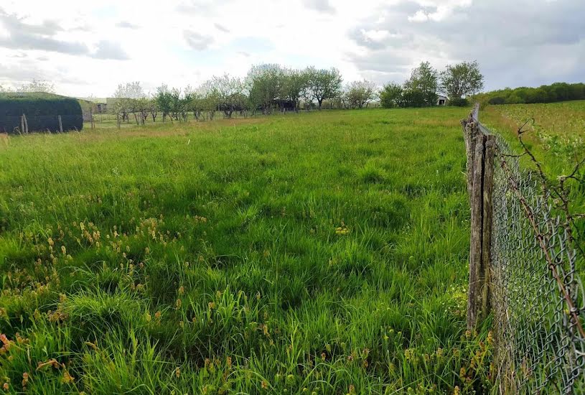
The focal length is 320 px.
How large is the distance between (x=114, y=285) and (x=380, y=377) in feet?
8.78

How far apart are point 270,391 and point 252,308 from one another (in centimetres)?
89

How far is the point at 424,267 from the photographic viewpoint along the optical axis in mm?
3578

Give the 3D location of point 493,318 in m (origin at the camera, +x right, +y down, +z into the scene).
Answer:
(1.53, 0.92, 2.45)

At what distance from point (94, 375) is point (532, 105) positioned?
56.3 metres

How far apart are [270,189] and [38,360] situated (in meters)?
4.28

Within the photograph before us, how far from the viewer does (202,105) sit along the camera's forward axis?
51250mm

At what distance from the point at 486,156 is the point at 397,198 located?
3.40 m

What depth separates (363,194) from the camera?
229 inches

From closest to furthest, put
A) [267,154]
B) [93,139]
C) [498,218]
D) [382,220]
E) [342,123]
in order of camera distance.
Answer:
[498,218] < [382,220] < [267,154] < [93,139] < [342,123]

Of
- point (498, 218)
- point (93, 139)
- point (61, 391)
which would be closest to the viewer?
point (61, 391)

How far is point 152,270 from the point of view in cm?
348

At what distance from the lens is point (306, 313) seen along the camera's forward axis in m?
2.74

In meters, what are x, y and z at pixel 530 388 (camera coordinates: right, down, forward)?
(1.34, 1.07, 1.81)

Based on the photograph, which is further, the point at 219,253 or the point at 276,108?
the point at 276,108

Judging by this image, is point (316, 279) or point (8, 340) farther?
point (316, 279)

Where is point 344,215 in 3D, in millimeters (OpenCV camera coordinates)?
(788, 268, 4910)

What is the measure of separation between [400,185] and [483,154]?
14.2 feet

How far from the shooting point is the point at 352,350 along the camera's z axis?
7.91 ft

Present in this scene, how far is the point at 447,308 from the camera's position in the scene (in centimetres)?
275

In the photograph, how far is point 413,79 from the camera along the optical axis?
242 ft

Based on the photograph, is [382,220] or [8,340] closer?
[8,340]

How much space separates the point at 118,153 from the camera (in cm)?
1003
